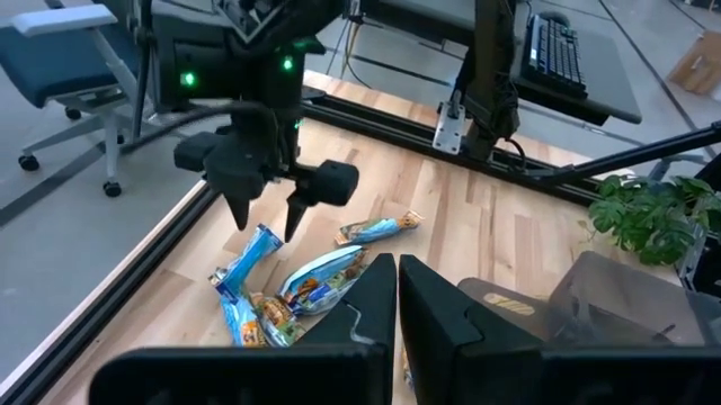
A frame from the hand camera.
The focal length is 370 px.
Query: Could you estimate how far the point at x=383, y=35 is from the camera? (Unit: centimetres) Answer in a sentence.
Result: The distance between the camera and the point at x=383, y=35 comes out to 319.5 cm.
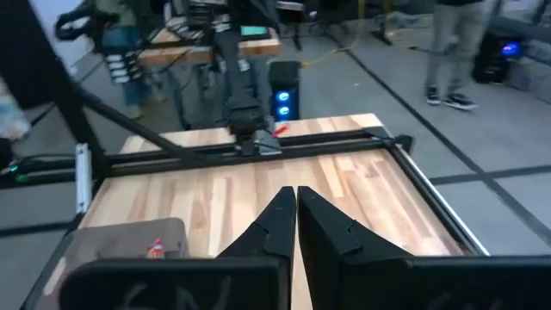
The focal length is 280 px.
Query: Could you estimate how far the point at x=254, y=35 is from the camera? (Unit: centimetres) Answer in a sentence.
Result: The distance between the camera and the point at x=254, y=35 comes out to 164.6 cm.
